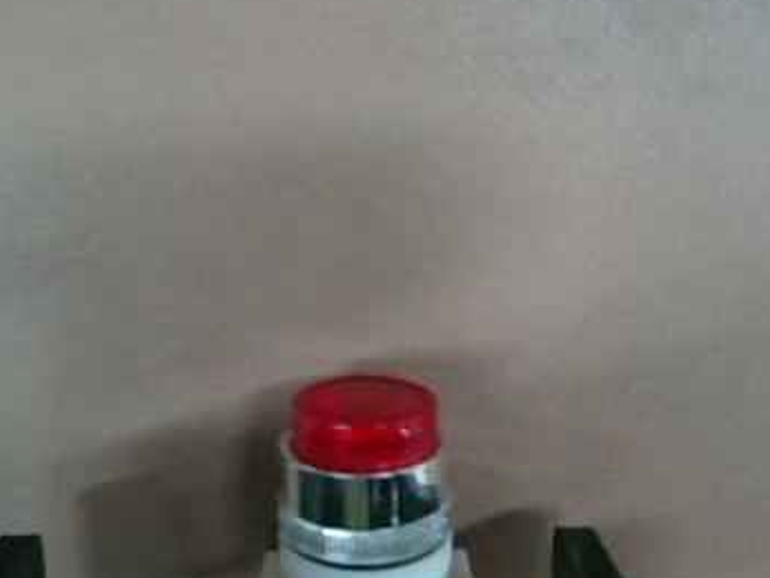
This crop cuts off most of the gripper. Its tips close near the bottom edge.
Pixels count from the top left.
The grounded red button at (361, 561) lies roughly 3.7 cm from the fingertips.
